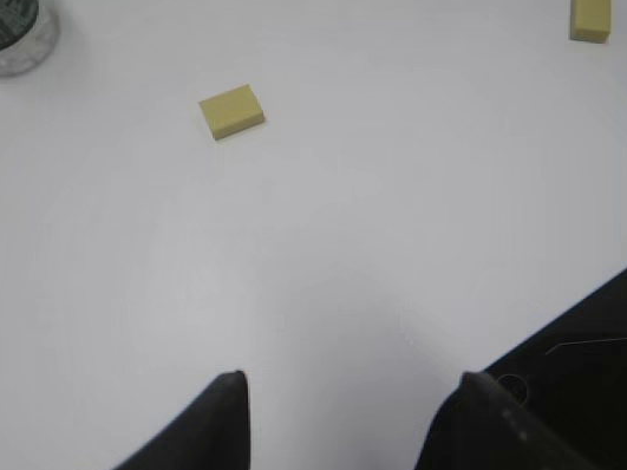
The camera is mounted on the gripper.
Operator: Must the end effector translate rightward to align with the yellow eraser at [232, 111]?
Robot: no
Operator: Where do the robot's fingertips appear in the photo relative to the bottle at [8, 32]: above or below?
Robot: In the photo, the robot's fingertips are below the bottle at [8, 32].
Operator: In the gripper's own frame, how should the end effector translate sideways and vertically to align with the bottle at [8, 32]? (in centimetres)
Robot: You'd move 18.5 cm left and 7.4 cm up.
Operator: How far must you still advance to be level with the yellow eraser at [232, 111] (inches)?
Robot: The yellow eraser at [232, 111]: 9.5 in.
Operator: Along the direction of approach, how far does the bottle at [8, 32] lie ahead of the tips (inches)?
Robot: 9.6 in or so.
